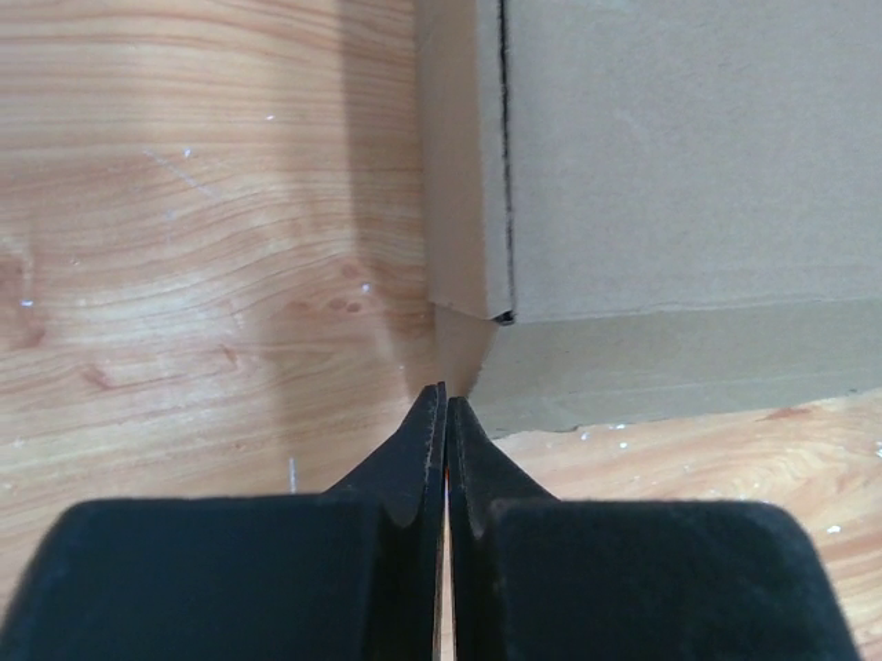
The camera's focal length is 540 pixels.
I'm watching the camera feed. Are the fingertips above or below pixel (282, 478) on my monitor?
Above.
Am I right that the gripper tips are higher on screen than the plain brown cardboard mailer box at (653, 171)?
No.
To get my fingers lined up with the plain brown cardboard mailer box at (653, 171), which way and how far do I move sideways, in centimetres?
Right: 4.6 centimetres.
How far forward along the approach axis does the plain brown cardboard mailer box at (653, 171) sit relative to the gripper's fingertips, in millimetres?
24 millimetres.
